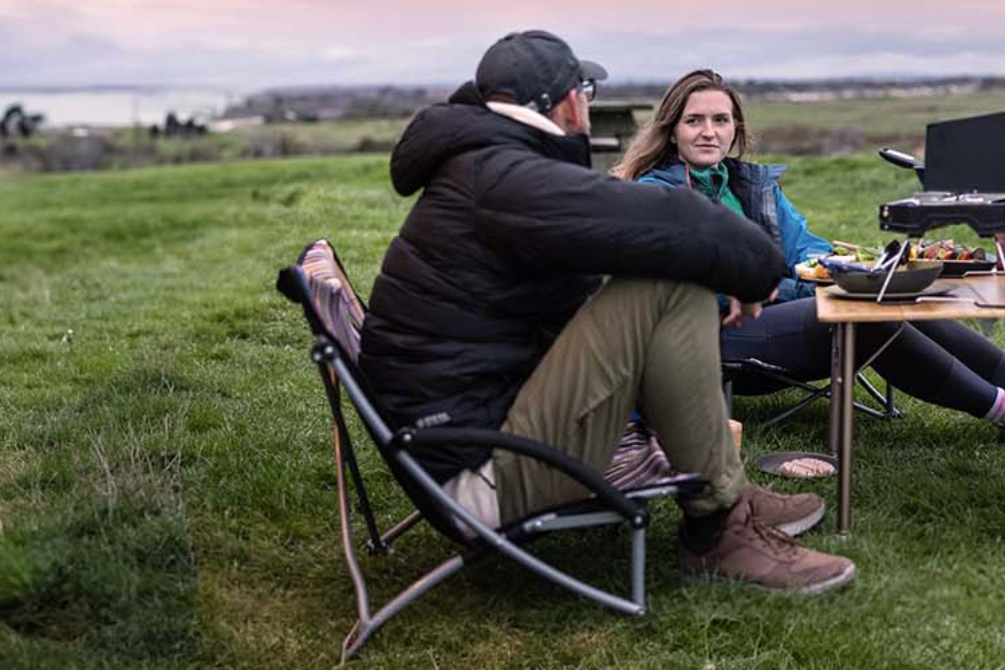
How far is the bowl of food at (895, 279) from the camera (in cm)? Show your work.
Edges: (831, 278), (943, 270)
Actual size ~ 29.7 cm
Size in pixels = sqrt((943 - 831)**2 + (278 - 270)**2) = 112 px
Focal length ~ 1800 px
Depth = focal length * actual size / size in pixels = 1800 * 29.7 / 112 = 477.3 cm
